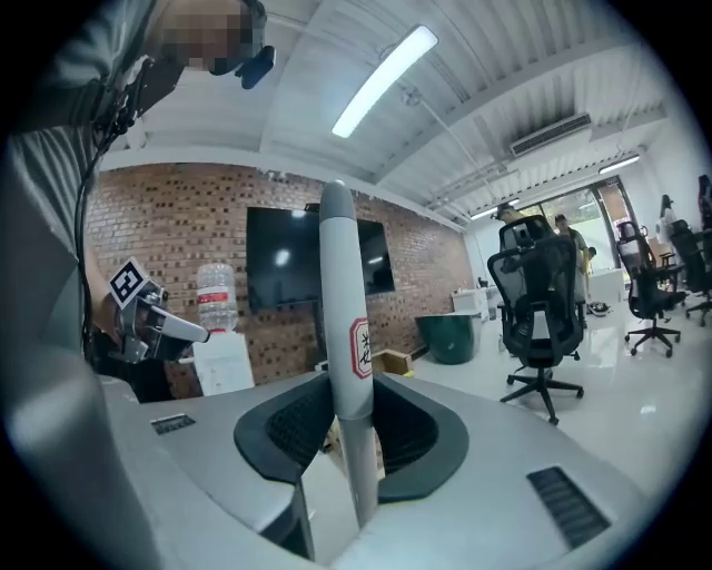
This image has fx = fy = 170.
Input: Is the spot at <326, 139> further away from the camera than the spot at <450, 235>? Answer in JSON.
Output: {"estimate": false}
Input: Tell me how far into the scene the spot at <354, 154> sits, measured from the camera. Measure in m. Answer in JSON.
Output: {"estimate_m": 2.13}
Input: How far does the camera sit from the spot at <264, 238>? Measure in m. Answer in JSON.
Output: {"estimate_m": 1.11}
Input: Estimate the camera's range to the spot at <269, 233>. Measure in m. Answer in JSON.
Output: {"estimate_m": 1.13}
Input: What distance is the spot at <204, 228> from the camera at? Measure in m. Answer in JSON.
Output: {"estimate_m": 1.18}
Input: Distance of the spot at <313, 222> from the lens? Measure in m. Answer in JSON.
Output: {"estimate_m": 1.34}
